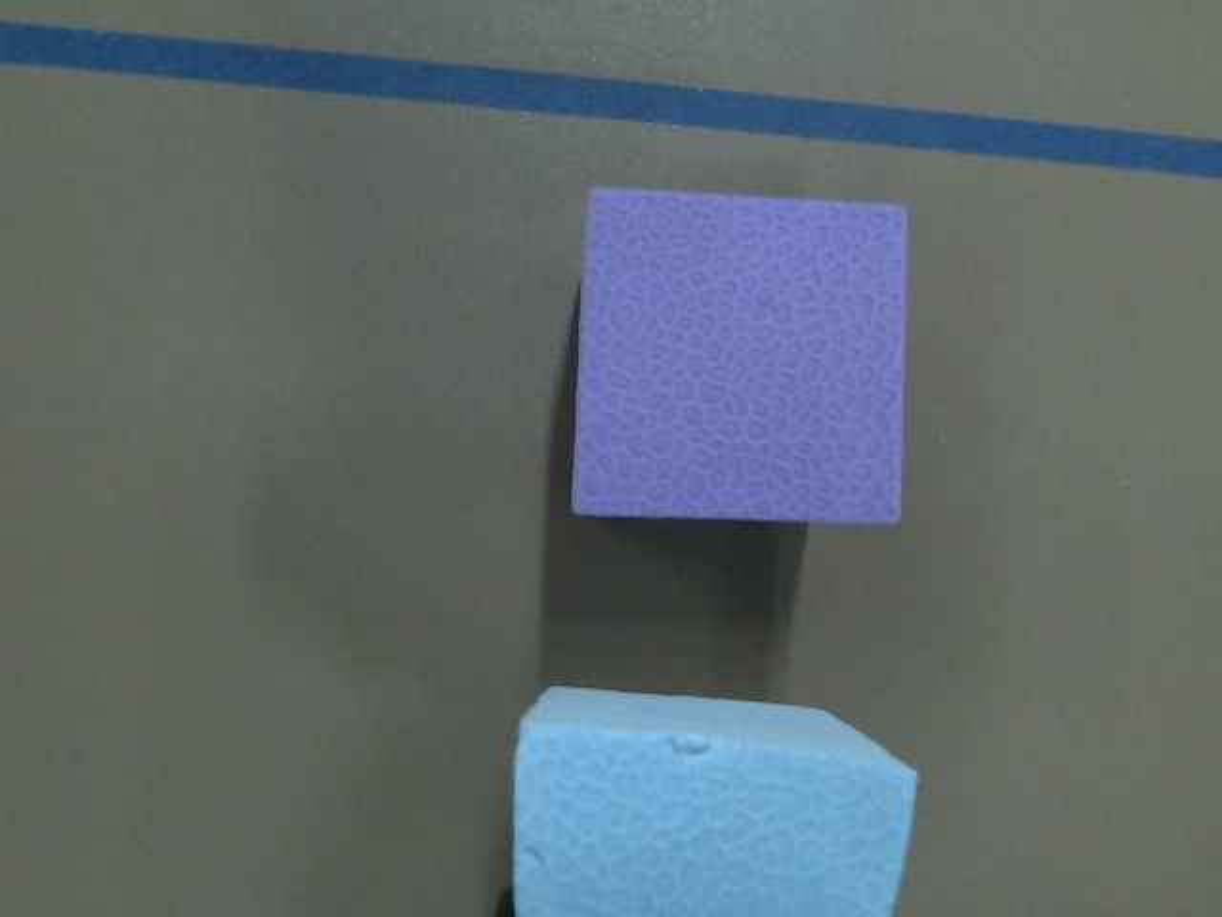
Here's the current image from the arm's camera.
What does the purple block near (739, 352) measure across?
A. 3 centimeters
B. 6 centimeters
B. 6 centimeters
